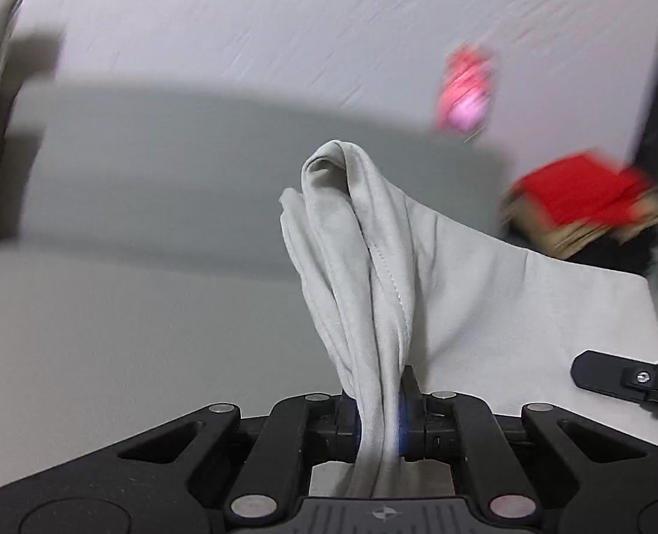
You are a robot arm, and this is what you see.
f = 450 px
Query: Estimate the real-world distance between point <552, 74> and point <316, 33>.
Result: roughly 46.6cm
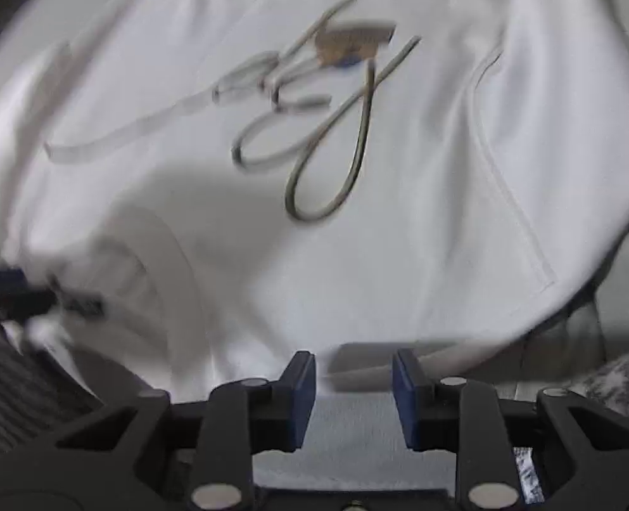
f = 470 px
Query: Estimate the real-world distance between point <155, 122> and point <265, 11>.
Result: roughly 12.8cm
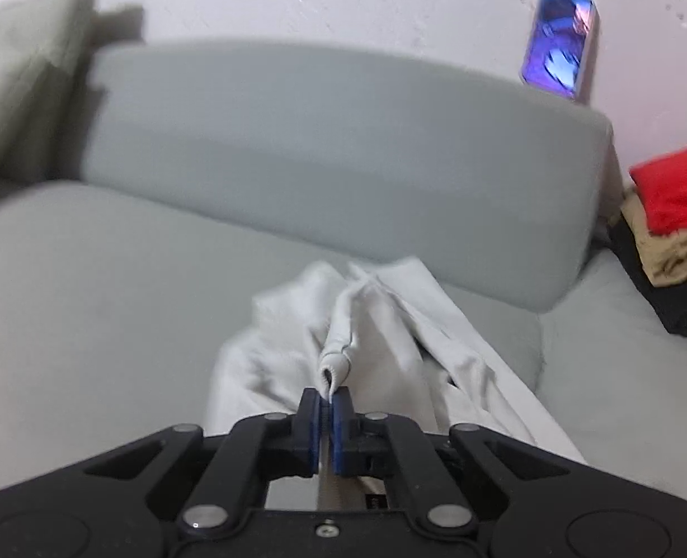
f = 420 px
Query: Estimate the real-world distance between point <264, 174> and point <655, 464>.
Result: roughly 49.6cm
